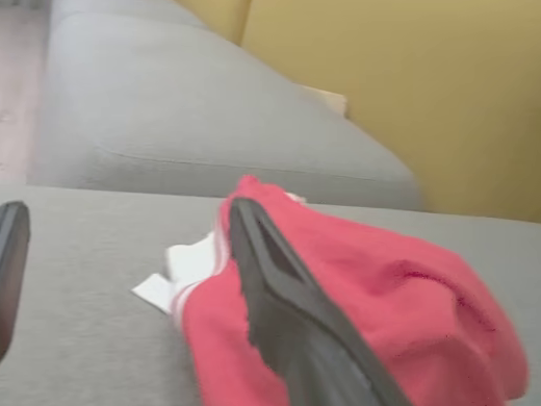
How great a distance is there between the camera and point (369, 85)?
3.607ft

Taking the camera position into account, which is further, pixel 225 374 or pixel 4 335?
pixel 225 374

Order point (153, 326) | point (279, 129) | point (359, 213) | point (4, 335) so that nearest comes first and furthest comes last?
point (4, 335) < point (153, 326) < point (359, 213) < point (279, 129)

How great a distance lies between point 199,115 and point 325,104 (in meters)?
0.460

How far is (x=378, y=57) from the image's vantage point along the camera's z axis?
1.086 m

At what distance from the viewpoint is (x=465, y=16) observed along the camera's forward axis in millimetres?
908

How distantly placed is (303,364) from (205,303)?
19.9cm

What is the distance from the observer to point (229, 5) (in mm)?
1827

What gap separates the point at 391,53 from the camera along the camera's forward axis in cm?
105.4

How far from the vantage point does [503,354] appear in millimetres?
261

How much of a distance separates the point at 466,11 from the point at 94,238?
0.767 meters

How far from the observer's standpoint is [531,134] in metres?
0.818

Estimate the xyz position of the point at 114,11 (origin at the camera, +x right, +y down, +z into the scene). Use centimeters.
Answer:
(-48.1, -61.2, 153.1)

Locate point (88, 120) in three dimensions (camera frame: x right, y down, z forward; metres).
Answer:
(-0.264, -0.123, 0.716)

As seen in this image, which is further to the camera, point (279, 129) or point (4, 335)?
point (279, 129)

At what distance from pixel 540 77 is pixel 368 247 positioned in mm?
651

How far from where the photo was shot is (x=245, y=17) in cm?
176.7

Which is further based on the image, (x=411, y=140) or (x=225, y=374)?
(x=411, y=140)

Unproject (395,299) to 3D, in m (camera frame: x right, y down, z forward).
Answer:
(0.052, 0.041, 0.245)

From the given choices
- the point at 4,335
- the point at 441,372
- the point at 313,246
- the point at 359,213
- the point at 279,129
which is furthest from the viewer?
the point at 279,129

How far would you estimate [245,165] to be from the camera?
0.729 meters

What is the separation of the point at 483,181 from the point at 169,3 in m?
1.533

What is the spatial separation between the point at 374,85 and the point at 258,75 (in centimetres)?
23.8
